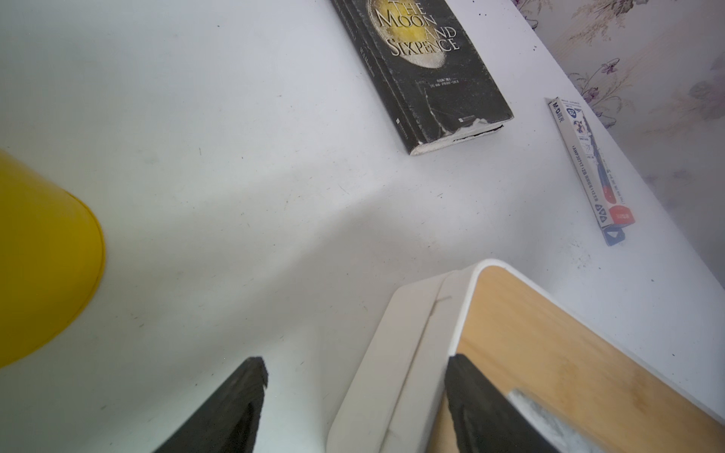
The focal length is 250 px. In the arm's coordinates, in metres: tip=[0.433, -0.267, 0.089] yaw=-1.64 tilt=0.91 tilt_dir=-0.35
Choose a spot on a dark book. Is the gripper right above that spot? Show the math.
Dark book: pixel (444, 101)
Going straight down, the gripper lands at: (316, 353)
Gap right in the picture ≈ 0.113 m
Gap up in the picture ≈ 0.218 m
Picture right, in the arm's axes = (cos(yaw), sin(yaw)) = (cos(-1.64), sin(-1.64)) = (-0.069, -0.998)
Picture up, in the arm's axes = (-sin(yaw), cos(yaw)) = (0.998, -0.069)
Move = gap right × picture right + gap up × picture up = 0.113 × (-0.069, -0.998) + 0.218 × (0.998, -0.069) = (0.210, -0.128) m
Goal = tip + move = (0.433, -0.267) + (0.210, -0.128) = (0.643, -0.395) m
Length of the move = √(0.210² + (-0.128)²) = 0.246 m
Lined up (within 0.02 m)? 0.246 ≥ 0.02, so no
